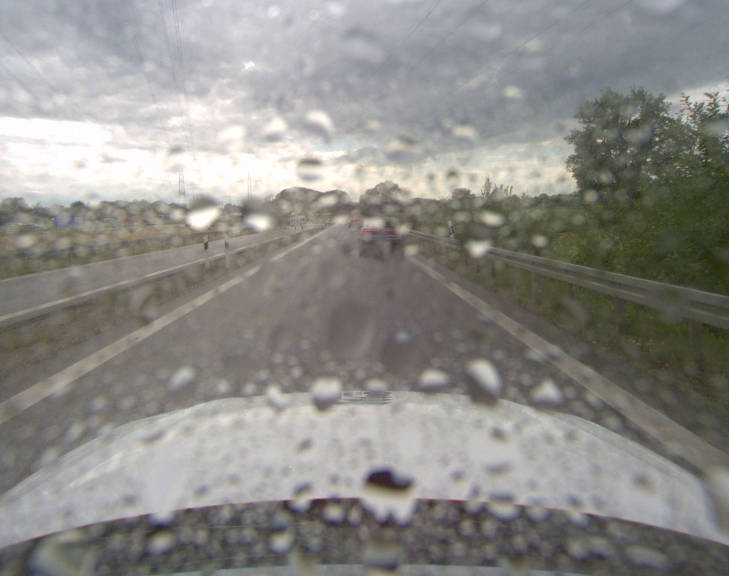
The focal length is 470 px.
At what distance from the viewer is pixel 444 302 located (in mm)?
8340

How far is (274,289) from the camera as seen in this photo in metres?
10.1

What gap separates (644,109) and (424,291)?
83.1m

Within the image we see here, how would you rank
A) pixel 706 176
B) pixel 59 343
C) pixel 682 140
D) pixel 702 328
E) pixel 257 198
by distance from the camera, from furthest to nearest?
pixel 257 198 → pixel 682 140 → pixel 706 176 → pixel 59 343 → pixel 702 328

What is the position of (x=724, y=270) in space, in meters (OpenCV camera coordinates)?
(5.08, -0.28, 6.87)

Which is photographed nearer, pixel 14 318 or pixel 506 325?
pixel 506 325

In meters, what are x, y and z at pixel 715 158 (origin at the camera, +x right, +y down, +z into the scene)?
(5.91, -2.18, 7.90)

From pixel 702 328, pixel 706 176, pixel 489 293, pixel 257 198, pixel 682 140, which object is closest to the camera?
pixel 702 328

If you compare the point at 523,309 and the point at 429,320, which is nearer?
the point at 429,320

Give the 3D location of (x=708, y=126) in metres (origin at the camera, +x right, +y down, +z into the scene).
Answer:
(5.87, -2.74, 7.90)

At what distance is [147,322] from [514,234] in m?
13.4

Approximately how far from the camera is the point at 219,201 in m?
14.8

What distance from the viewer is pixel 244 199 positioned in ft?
49.5

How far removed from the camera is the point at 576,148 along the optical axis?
257 ft

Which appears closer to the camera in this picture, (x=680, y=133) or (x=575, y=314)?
(x=575, y=314)

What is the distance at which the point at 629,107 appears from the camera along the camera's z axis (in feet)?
245

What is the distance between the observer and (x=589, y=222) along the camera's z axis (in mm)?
10289

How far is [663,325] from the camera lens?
21.3ft

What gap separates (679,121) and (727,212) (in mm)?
2345

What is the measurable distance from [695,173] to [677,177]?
0.93m

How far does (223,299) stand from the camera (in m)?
9.00

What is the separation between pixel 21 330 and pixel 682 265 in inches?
402

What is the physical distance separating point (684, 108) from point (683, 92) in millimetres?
253
